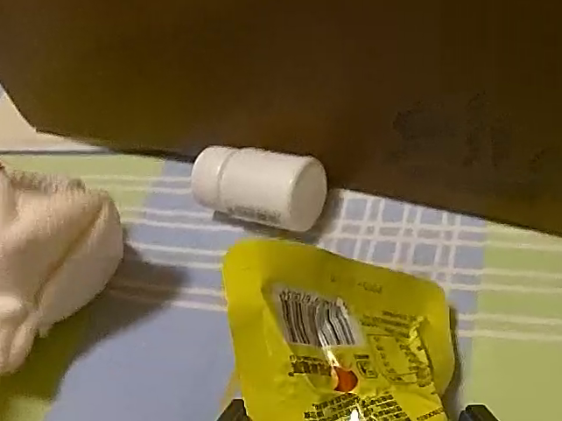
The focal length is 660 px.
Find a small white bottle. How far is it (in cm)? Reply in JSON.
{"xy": [265, 187], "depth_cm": 22.8}
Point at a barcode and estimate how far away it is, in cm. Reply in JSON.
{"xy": [314, 321], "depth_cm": 13.6}
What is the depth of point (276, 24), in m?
0.19
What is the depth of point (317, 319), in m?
0.14
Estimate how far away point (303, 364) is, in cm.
13.1
